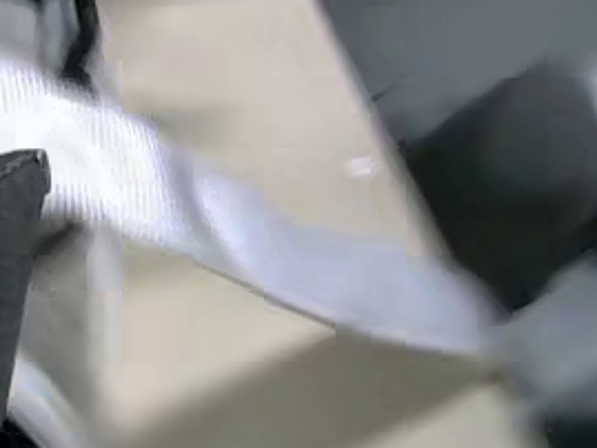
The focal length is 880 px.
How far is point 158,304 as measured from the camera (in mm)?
186

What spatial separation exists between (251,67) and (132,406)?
0.332 ft

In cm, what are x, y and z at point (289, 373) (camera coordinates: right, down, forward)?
(-0.2, 3.0, 18.2)

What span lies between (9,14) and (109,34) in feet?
0.26

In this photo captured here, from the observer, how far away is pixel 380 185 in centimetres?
21.7

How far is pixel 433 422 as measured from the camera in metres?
0.18

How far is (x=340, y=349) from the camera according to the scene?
0.19m

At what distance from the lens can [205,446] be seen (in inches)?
6.72

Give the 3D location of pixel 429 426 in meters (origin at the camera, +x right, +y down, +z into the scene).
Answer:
(0.026, 0.040, 0.181)

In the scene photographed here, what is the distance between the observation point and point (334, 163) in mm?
219

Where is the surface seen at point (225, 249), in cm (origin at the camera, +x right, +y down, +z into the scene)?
(-1.2, 0.4, 14.4)

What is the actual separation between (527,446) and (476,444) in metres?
0.01

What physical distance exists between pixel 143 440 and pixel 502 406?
7.3 centimetres

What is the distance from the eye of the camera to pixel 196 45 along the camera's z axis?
23.5 centimetres

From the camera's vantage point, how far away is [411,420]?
0.593 feet

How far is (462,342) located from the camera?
0.631ft
